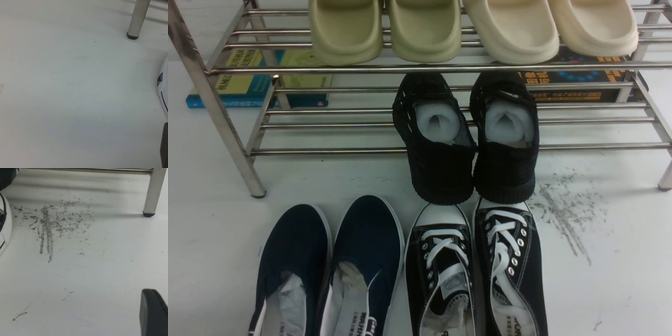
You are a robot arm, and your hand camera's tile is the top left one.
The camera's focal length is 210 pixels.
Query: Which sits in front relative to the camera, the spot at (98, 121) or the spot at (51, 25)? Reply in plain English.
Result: Pretty sure it's the spot at (98, 121).
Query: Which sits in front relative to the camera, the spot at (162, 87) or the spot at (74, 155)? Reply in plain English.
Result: Pretty sure it's the spot at (74, 155).
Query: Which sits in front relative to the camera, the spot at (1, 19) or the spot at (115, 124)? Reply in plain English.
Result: Pretty sure it's the spot at (115, 124).
